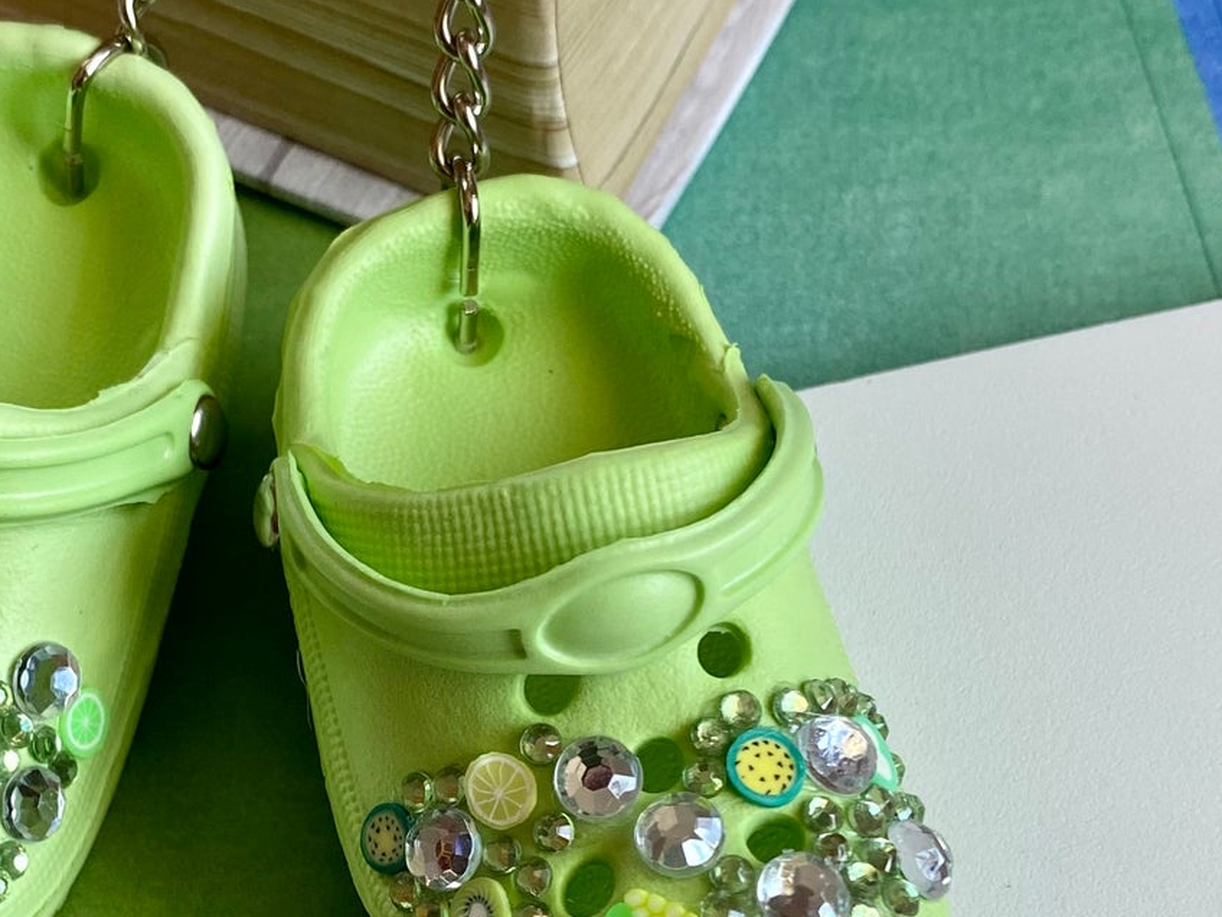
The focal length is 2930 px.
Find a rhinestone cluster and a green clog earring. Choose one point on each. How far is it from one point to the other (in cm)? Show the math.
Rhinestone cluster: at (696, 890), depth ≈ 19.3 cm
Green clog earring: at (582, 617), depth ≈ 19.1 cm
Difference across the image ≈ 2.0 cm
Depth difference = 19.3 - 19.1 = 0.2 cm
Straight-line distance = √(difference across the image² + depth difference²) = √(2.0² + 0.2²) = 2.0 cm
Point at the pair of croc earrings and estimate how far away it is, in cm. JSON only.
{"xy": [408, 521], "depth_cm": 19.7}
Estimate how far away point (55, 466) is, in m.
0.20
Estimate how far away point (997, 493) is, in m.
0.23
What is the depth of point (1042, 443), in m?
0.23
